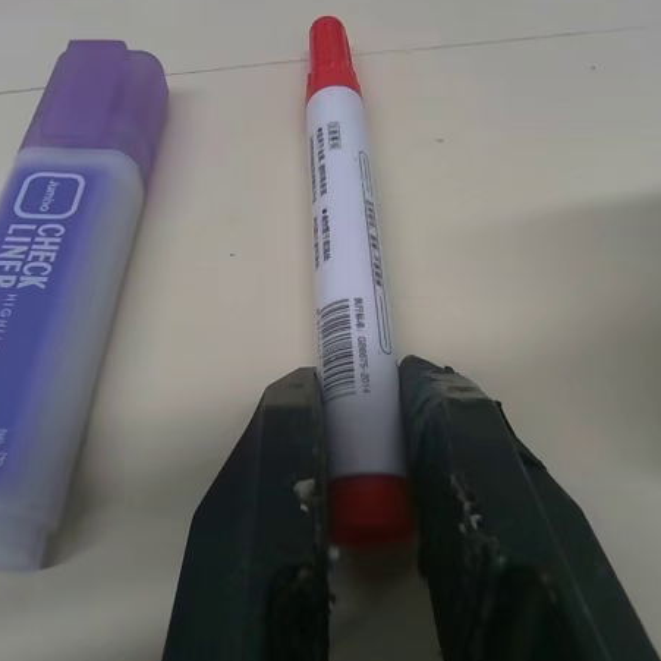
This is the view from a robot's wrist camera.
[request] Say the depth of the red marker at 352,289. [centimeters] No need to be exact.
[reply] 10 cm from the camera.
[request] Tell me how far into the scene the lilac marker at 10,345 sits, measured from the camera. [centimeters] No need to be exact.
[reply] Depth: 9 cm.
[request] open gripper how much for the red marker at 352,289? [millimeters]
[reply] 13 mm wide.
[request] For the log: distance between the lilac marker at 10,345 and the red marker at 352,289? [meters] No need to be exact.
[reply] 0.06 m or so.
